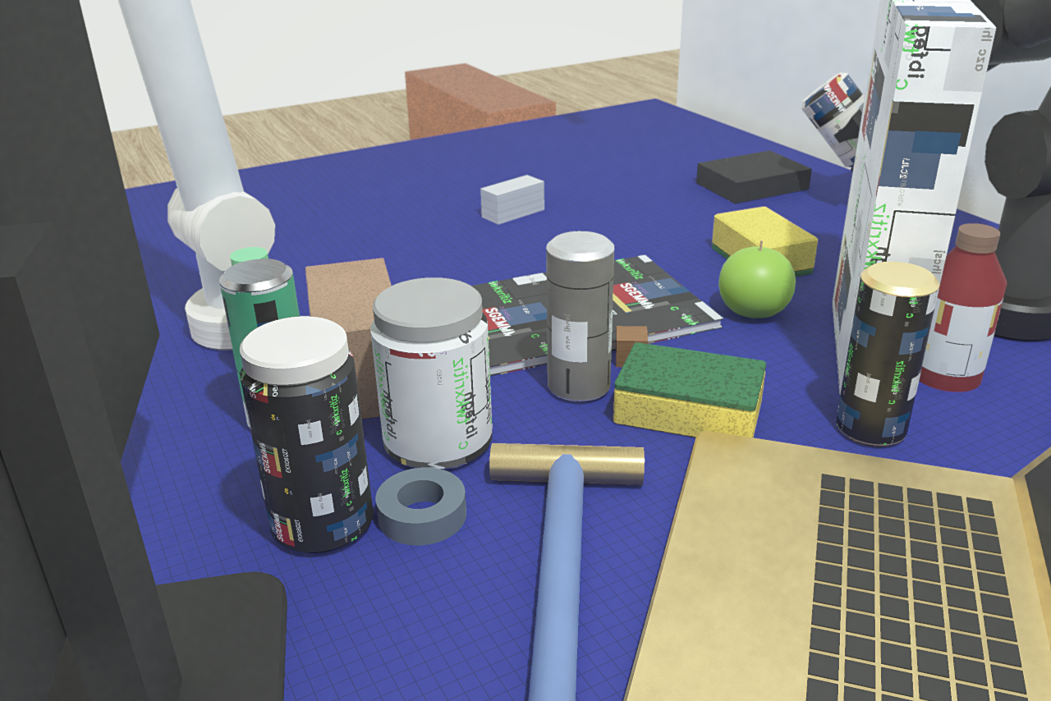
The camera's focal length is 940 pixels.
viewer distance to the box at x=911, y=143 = 65.3cm
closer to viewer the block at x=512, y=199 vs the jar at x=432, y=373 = the jar
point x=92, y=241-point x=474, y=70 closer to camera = point x=92, y=241
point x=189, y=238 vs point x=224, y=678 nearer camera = point x=224, y=678
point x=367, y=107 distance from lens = 499.8cm
